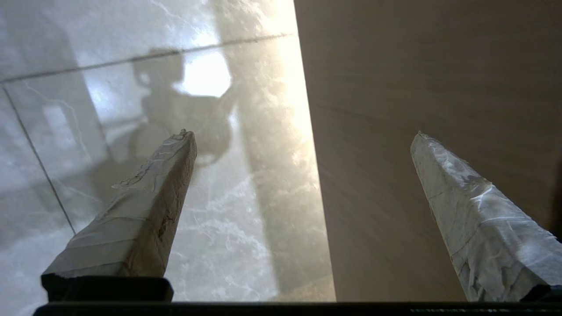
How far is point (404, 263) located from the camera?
0.240m

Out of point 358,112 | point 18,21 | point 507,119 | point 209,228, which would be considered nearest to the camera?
point 507,119

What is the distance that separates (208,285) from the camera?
0.622m

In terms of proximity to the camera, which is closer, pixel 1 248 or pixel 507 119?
pixel 507 119

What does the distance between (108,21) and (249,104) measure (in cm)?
25.9

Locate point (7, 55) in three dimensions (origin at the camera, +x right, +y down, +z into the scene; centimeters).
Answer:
(-41.0, -15.3, 41.6)

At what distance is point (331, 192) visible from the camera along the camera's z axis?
349 millimetres

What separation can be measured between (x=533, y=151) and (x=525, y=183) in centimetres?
1.6

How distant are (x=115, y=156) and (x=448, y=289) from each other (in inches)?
20.31

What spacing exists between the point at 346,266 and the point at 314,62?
0.260 meters

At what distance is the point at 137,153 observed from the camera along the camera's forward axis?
1.647 feet

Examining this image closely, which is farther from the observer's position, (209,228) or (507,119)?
(209,228)

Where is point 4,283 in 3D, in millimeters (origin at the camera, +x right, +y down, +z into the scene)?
(-509, 228, 510)

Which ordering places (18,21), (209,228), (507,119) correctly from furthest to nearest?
1. (209,228)
2. (18,21)
3. (507,119)

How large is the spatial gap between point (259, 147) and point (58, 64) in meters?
0.354

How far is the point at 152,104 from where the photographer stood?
0.488m

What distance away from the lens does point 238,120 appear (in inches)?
21.19

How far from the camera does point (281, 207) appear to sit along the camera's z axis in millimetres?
614

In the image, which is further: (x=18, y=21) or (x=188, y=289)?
(x=188, y=289)

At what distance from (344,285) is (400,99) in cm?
30.9

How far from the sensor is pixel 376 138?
0.226 m

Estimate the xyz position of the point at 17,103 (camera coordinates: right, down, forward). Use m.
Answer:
(-0.414, -0.085, 0.434)

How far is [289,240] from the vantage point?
0.644 meters
